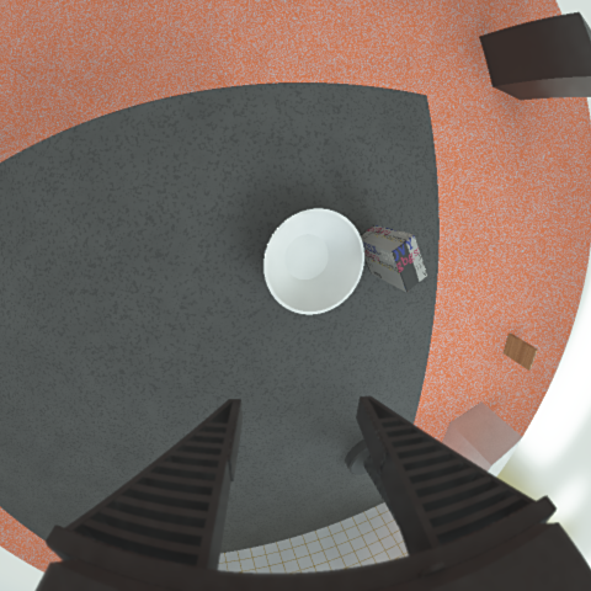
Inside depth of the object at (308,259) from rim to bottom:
25 mm
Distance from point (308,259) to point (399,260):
83 mm
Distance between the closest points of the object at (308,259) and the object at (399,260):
7 mm
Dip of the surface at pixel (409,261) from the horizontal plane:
0 degrees
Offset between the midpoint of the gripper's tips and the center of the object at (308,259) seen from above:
65 mm
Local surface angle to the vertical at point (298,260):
90 degrees
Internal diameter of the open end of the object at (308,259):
87 mm
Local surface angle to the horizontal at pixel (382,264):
90 degrees
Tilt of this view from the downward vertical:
28 degrees
